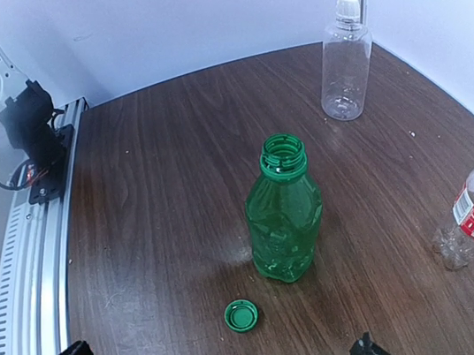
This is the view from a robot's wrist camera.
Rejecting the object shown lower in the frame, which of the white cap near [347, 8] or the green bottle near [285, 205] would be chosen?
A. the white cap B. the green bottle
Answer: A
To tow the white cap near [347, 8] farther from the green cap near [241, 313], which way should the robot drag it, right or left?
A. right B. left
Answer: A
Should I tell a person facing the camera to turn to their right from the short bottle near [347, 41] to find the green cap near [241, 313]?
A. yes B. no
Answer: A
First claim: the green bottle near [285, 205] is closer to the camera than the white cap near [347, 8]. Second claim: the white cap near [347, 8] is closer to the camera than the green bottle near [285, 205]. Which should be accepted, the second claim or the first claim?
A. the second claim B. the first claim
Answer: B
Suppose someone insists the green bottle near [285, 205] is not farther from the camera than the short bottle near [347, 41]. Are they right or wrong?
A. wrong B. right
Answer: B
